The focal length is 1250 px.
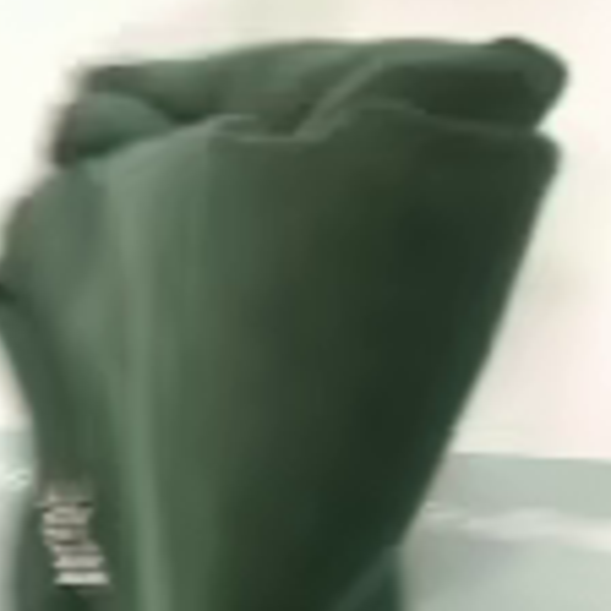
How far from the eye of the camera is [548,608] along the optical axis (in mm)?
329

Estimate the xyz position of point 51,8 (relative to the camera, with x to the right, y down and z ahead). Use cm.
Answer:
(-8.6, -10.0, 43.1)

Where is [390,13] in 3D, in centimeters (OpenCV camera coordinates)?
(2.2, -7.7, 34.7)

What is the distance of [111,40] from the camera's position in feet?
1.356

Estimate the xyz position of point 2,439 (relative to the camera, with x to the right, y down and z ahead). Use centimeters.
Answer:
(-11.3, 5.0, 46.0)

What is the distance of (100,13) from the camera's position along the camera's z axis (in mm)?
416

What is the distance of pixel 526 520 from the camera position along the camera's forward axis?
1.086ft

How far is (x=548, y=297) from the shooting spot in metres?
0.323

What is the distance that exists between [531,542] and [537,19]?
0.132 metres

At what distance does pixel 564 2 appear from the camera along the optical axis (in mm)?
316

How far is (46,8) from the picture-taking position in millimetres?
432

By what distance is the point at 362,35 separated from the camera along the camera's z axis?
13.84 inches

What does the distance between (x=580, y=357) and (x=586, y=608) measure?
2.57 inches

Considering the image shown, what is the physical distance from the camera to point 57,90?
1.420ft

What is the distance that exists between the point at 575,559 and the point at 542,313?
0.209ft
